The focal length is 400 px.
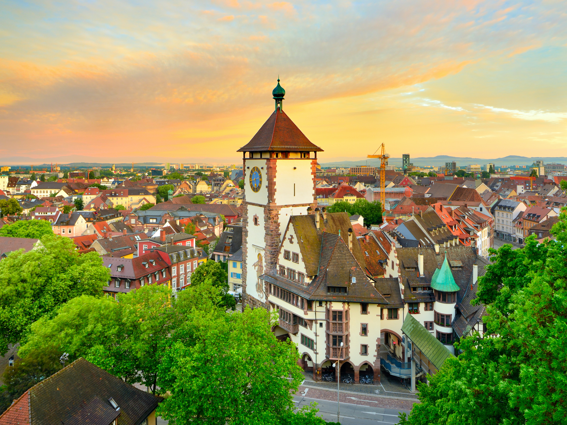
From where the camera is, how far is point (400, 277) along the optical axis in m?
41.5

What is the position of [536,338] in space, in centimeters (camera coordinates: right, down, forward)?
(851, 424, 1339)

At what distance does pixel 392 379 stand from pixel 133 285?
128 ft

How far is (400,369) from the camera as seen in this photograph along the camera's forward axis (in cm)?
3798

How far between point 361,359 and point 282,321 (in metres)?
8.76

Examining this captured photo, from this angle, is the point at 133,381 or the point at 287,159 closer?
the point at 133,381

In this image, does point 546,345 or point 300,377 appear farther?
point 300,377

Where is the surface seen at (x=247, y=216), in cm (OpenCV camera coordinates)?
(-440, 48, 4809)

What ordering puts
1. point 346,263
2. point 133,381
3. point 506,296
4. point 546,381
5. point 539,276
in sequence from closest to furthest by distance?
1. point 546,381
2. point 539,276
3. point 506,296
4. point 133,381
5. point 346,263

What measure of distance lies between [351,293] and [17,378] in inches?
1039

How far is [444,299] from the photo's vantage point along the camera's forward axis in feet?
128

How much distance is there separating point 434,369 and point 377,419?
630cm

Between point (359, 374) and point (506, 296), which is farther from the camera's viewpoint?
point (359, 374)

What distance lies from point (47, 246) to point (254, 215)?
76.2 ft

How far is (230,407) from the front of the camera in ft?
67.7

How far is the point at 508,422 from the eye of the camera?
1357 centimetres

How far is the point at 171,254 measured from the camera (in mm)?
69410

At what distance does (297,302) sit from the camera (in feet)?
129

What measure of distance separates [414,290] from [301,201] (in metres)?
15.2

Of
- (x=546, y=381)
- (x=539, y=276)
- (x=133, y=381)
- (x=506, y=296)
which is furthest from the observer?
(x=133, y=381)

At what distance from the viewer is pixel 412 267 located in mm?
42676

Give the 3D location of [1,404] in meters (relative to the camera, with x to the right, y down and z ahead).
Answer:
(-17.81, 12.15, 25.08)

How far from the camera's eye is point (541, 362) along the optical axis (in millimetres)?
13200
